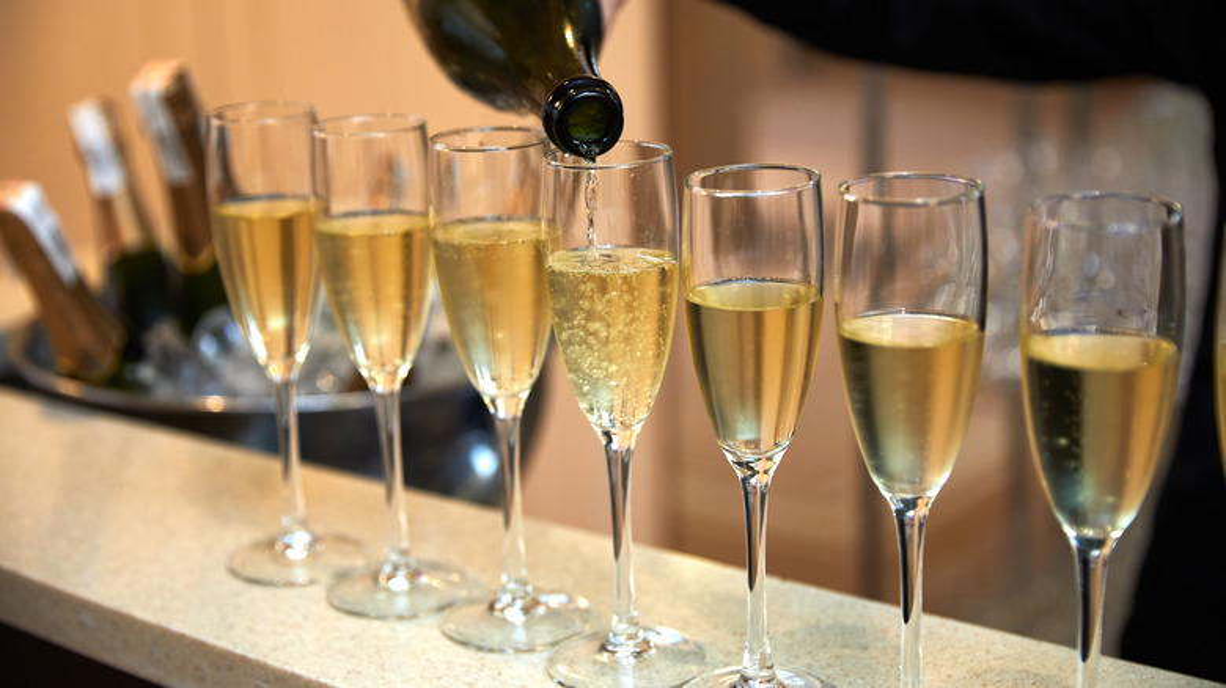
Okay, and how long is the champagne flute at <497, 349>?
~20.5 cm
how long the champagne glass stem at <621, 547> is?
~8.6 cm
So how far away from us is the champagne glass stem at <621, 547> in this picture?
~79.7 cm
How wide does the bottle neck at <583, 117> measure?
~2.9 cm
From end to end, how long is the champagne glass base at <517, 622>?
~6.2 cm
